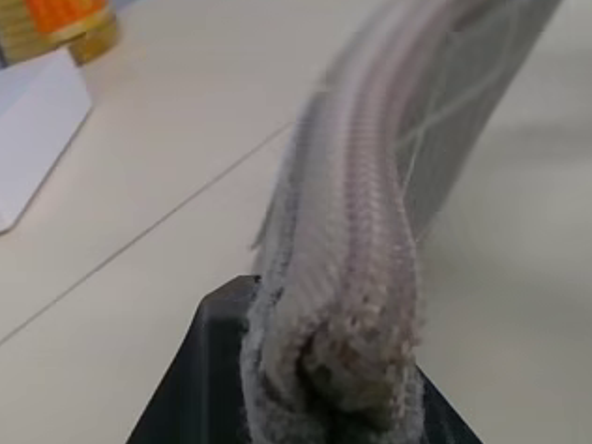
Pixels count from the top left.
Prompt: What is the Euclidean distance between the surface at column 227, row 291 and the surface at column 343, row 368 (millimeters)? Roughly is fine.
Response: From the surface at column 227, row 291 to the surface at column 343, row 368 it is 26 mm.

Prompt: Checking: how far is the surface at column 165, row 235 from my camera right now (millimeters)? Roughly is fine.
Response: From where the picture was taken, the surface at column 165, row 235 is about 300 mm away.

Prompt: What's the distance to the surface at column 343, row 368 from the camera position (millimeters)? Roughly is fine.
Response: Seen from the camera, the surface at column 343, row 368 lies at a depth of 57 mm.

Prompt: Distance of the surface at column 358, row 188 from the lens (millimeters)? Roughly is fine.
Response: The camera sees the surface at column 358, row 188 at a depth of 67 mm.

